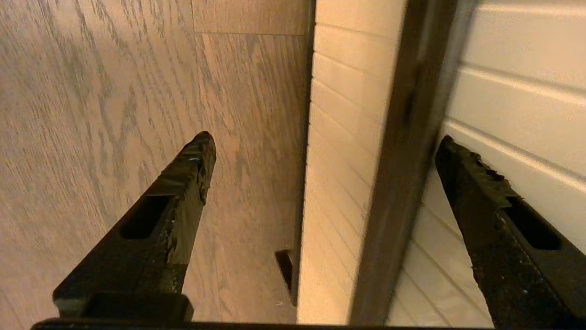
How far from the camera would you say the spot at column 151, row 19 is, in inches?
It's roughly 12.5 in from the lens.
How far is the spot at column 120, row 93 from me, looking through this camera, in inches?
Maybe 13.2 in.
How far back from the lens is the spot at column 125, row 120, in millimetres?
That's 348 mm.
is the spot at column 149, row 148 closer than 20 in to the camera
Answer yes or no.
yes
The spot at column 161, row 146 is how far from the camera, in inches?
Roughly 14.7 in.
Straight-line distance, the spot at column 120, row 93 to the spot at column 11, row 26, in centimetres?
About 10.0 cm, straight-line.
